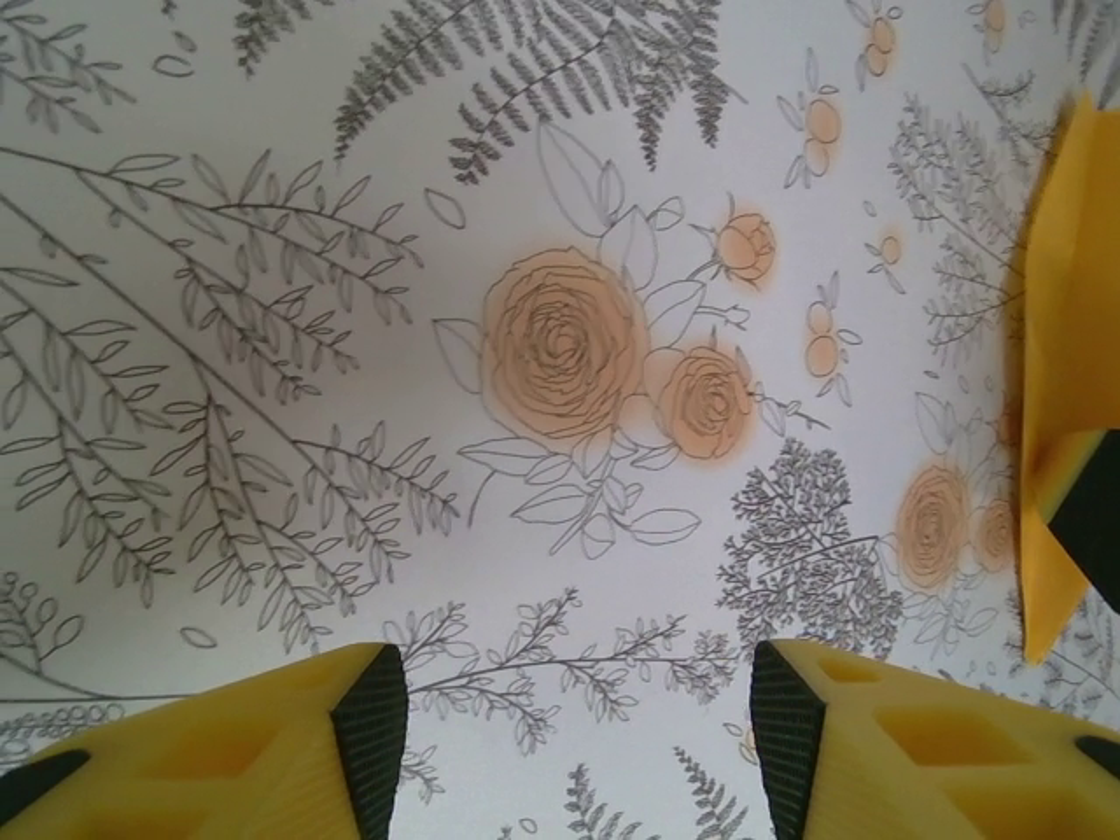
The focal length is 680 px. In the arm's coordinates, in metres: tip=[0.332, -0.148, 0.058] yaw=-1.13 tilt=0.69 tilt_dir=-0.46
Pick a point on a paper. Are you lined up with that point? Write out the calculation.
Paper: at (1059, 350)
Going straight down, the gripper lands at: (451, 593)
Offset right in the image ≈ 0.233 m
Offset up in the image ≈ 0.051 m
Image right, in the arm's axes = (cos(yaw), sin(yaw)) = (cos(-1.13), sin(-1.13)) = (0.427, -0.904)
Image up, in the arm's axes = (-sin(yaw), cos(yaw)) = (0.904, 0.427)
Move = offset right · image right + offset up · image up = 0.233 · (0.427, -0.904) + 0.051 · (0.904, 0.427) = (0.146, -0.189) m
New position = tip + move = (0.332, -0.148) + (0.146, -0.189) = (0.478, -0.337) m
Length of the move = √(0.146² + (-0.189)²) = 0.239 m
Lined up (within 0.02 m)? 0.239 ≥ 0.02, so no
